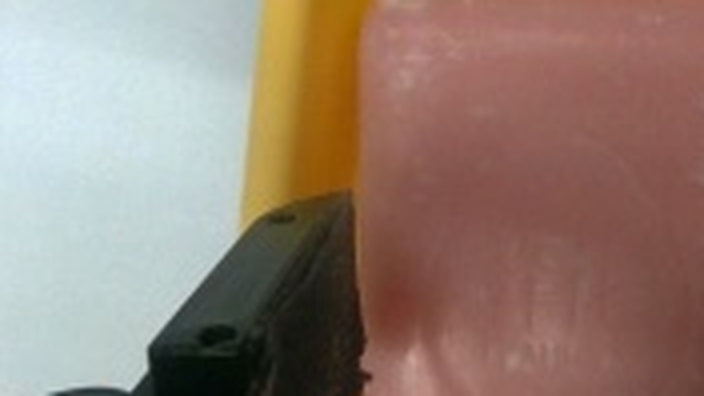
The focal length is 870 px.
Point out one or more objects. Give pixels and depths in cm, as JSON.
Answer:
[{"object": "pink soap bar", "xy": [566, 282], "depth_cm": 9.0}]

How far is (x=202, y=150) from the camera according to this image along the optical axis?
0.159 metres

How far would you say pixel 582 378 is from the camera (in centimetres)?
9.2

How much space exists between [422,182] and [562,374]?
0.085ft

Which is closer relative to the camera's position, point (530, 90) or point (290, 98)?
point (530, 90)

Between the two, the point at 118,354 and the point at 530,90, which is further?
the point at 118,354

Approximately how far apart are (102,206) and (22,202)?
15mm

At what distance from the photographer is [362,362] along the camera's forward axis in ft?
0.321

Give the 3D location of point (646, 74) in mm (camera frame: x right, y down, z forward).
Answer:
(29, -12, 82)

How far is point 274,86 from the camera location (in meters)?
0.117

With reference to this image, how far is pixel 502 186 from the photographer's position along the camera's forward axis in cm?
9.1

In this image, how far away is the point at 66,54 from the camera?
6.39 inches

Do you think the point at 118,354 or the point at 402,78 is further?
the point at 118,354

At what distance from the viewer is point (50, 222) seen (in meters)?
0.168

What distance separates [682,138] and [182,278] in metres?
0.104

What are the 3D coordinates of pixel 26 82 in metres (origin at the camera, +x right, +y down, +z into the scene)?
(-0.056, -0.020, 0.165)

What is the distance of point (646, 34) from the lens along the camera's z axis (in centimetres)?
8.1
